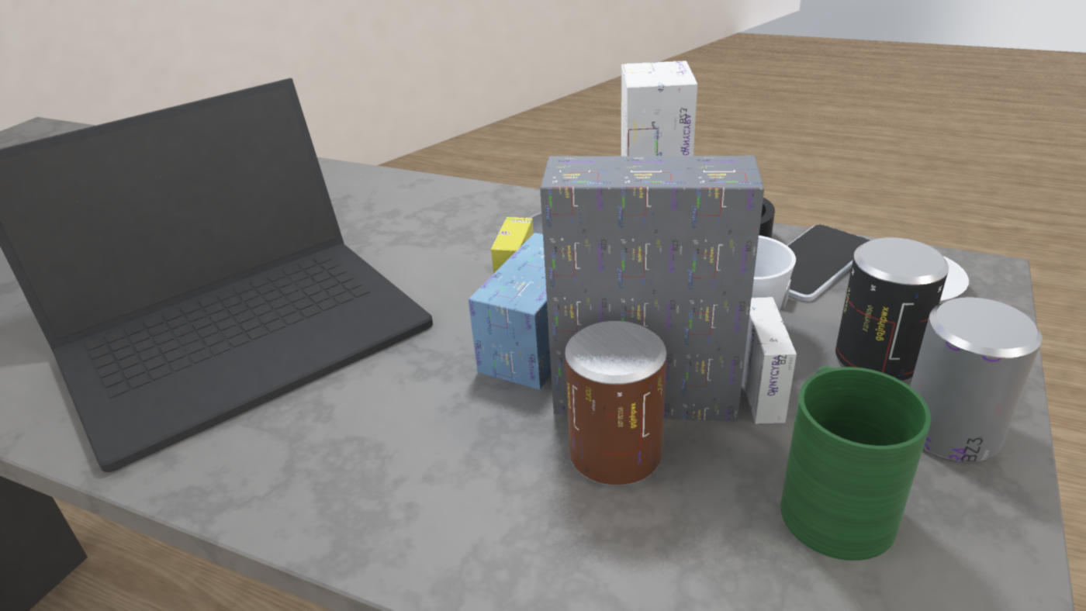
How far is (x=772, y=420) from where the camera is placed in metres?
0.645

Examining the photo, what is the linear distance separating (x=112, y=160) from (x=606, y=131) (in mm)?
3102

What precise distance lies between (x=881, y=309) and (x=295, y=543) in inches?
19.69

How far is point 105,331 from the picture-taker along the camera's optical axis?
0.796 metres

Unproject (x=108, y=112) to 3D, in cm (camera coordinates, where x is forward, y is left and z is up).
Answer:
(267.8, 150.4, 66.8)

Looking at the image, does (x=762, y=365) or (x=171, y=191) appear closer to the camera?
(x=762, y=365)

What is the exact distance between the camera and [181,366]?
2.418ft

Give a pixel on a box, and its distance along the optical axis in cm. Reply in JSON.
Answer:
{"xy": [656, 265], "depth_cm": 57.6}

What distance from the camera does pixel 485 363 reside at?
71.4cm

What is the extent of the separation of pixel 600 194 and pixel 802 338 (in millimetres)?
306

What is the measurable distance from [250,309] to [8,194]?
240 millimetres

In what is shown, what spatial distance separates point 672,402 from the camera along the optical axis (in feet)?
2.125

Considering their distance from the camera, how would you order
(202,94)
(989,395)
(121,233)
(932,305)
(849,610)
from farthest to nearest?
(202,94), (121,233), (932,305), (989,395), (849,610)

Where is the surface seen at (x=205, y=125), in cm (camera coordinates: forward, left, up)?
(81.2, 35.5, 19.0)

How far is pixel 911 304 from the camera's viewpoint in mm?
631

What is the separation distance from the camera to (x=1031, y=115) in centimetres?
358.3

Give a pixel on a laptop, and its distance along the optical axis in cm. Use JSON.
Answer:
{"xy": [189, 267], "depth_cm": 83.2}

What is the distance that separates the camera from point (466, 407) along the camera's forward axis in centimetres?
68.5

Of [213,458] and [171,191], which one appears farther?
[171,191]
